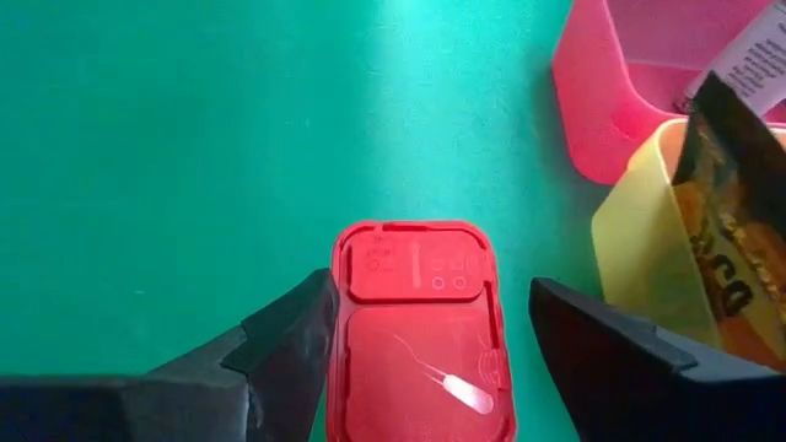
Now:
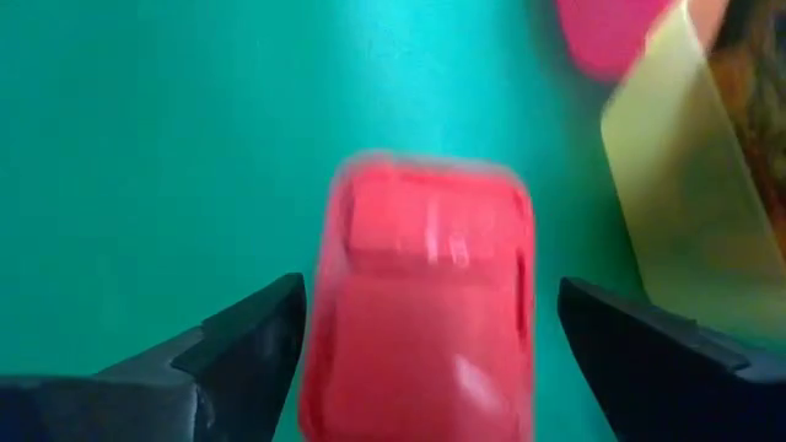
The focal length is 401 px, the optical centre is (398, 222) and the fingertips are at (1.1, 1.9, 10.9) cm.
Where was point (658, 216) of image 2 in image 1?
[633, 304]
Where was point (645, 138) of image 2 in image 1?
[625, 241]
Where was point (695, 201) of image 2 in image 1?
[662, 299]
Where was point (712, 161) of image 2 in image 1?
[674, 264]
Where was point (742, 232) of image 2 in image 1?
[695, 325]
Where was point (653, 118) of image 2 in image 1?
[632, 227]
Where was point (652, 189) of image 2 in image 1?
[630, 284]
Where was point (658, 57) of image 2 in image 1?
[635, 178]
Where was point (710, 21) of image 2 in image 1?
[676, 157]
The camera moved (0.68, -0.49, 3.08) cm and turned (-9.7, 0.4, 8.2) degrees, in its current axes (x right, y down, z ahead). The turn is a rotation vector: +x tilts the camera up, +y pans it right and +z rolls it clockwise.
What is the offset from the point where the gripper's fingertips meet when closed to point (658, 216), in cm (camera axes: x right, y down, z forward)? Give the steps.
In image 1: (633, 304)
Lens distortion: small
Without the rotation = (633, 304) rotated by (9.7, -0.4, -8.2) degrees = (631, 202)
Disparity in x = 631 - 658 = -27 px
Pixels from centre = 631 - 398 = 233 px
Depth = (focal length * move right - pixels from centre * move ahead) / disparity = (401 * 0.68 - 233 * 3.08) / (-27) = (272.68 - 717.64) / (-27) = -444.96 / (-27) = 16.5 cm
Right of the camera = (x - centre x) * depth / focal length = (658 - 398) * 16.5 / 401 = 10.7 cm
Down from the camera = (y - centre y) * depth / focal length = (216 - 222) * 16.5 / 401 = -0.2 cm
From the fingertips = (right, down, depth) - fingertips = (10.7, -0.2, 16.5) - (1.1, 1.9, 10.9) = (9.6, -2.1, 5.6) cm
Would closing now pinch that exact spot? no
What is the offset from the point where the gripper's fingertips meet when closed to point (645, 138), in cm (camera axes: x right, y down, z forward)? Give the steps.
In image 1: (625, 241)
Lens distortion: small
Without the rotation = (625, 241) rotated by (9.7, -0.4, -8.2) degrees = (620, 140)
Disparity in x = 620 - 645 = -25 px
Pixels from centre = 620 - 398 = 222 px
Depth = (focal length * move right - pixels from centre * move ahead) / disparity = (401 * 0.68 - 222 * 3.08) / (-25) = (272.68 - 683.76) / (-25) = -411.08 / (-25) = 16.4 cm
Right of the camera = (x - centre x) * depth / focal length = (645 - 398) * 16.4 / 401 = 10.1 cm
Down from the camera = (y - centre y) * depth / focal length = (138 - 222) * 16.4 / 401 = -3.4 cm
From the fingertips = (right, down, depth) - fingertips = (10.1, -3.4, 16.4) - (1.1, 1.9, 10.9) = (9.0, -5.3, 5.5) cm
Would closing now pinch that exact spot? no
